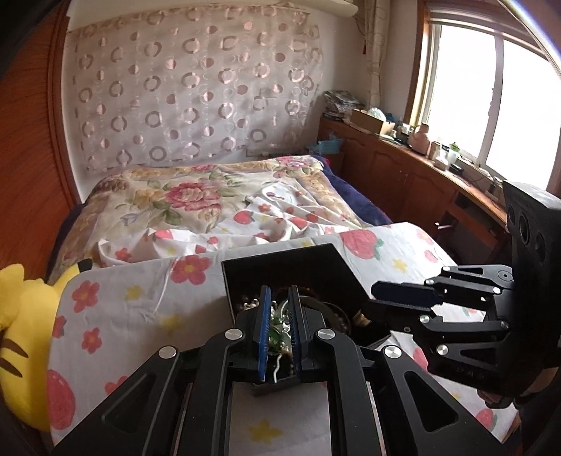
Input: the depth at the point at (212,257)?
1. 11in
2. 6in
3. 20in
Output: 1
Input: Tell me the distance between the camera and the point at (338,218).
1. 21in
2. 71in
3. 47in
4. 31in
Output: 4
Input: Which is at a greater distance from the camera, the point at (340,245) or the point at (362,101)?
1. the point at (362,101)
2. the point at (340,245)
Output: 1
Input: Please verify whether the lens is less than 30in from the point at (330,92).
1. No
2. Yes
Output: 1
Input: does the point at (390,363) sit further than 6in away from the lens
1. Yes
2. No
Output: 2
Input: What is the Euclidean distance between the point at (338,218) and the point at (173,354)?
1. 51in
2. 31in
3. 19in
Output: 2
